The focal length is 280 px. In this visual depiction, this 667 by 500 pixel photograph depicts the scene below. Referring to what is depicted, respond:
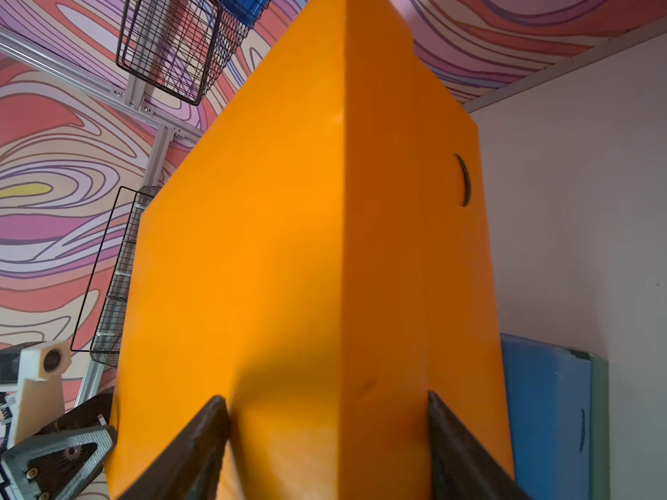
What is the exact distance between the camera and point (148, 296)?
234 mm

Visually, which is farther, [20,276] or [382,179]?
[20,276]

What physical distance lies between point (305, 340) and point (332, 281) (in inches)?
0.74

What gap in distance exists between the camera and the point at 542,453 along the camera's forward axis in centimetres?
15.4

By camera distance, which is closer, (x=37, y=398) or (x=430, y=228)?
(x=430, y=228)

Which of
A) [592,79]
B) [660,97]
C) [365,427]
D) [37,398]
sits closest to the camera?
[365,427]

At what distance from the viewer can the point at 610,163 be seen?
0.336 meters

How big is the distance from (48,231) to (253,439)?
0.794 m

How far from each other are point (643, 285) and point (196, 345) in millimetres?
409

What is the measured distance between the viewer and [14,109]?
58.1cm

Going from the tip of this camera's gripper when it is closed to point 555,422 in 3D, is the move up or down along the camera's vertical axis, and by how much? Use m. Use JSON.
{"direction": "down", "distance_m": 0.037}

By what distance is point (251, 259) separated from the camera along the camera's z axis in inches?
4.27

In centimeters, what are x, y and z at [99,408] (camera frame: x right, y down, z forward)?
(-26.4, 16.6, 31.0)

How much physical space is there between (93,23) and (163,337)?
68.1 centimetres

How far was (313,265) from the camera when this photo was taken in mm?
84

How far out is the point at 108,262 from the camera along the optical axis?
2.149ft

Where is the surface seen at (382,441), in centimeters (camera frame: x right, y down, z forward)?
(1.3, 4.9, 7.7)

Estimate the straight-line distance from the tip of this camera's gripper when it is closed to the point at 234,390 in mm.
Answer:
37

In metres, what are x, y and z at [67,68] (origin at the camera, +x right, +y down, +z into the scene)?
(-0.611, -0.389, 0.627)

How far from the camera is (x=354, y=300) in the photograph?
7.8 centimetres

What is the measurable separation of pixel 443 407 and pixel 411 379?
0.012 meters

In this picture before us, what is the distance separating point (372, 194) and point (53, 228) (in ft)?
2.685

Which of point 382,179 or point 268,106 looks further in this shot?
point 268,106

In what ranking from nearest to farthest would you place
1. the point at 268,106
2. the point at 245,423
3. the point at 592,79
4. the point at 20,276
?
1. the point at 245,423
2. the point at 268,106
3. the point at 592,79
4. the point at 20,276

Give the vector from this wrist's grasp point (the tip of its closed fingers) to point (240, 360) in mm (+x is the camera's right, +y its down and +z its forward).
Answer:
(-34, -12, 9)

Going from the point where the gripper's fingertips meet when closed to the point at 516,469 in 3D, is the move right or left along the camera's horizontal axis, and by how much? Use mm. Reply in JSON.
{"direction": "right", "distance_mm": 103}

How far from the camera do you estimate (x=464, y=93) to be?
0.490 meters
